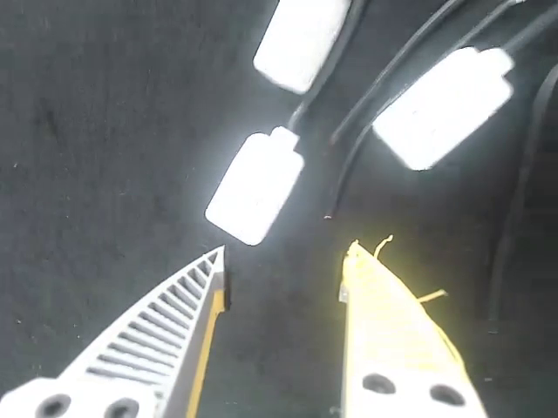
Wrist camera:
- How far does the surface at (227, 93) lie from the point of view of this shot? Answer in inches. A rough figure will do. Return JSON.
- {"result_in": 8}
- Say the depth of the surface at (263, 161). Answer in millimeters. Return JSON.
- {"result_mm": 195}
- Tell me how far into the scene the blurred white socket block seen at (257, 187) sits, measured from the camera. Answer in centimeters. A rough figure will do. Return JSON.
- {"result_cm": 20}
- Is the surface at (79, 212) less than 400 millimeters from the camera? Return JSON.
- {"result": true}
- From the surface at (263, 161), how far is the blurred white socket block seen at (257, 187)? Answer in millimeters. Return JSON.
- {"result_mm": 13}
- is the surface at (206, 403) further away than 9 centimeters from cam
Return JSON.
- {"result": true}
